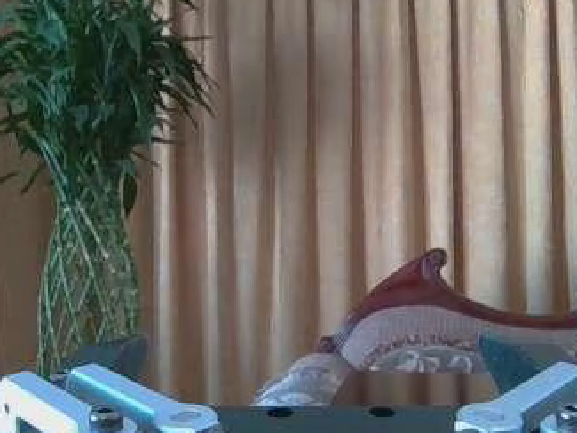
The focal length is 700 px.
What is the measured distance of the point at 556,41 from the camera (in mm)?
2442

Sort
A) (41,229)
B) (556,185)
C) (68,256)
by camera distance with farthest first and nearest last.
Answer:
(41,229) > (556,185) > (68,256)

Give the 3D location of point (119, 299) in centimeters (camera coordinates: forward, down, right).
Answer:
(213.1, 25.0, -51.2)

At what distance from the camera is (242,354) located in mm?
2666

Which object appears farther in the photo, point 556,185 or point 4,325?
point 4,325

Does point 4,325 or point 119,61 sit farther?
point 4,325

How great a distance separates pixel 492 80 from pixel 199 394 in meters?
1.56

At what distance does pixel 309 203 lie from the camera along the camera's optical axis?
2623 mm

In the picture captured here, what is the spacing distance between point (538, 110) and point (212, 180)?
120.7cm

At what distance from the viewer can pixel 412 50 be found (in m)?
2.54

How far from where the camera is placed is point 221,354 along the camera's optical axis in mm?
2652

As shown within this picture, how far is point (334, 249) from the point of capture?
8.549 ft

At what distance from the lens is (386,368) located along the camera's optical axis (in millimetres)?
1753

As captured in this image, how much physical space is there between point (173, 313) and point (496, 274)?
1197mm

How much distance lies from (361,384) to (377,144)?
1813 millimetres

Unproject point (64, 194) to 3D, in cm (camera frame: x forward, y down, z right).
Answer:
(200.6, -6.4, -64.5)

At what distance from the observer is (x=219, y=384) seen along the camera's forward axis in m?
2.66

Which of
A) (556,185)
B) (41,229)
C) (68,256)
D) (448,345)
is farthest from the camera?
(41,229)

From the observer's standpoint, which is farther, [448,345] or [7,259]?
[7,259]

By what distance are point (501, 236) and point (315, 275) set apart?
68.4cm

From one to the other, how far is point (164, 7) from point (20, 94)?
89.7 centimetres

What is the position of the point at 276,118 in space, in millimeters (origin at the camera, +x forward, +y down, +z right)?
(2634, -373, -48)

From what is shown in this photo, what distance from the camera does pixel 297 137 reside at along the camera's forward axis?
2.62 meters
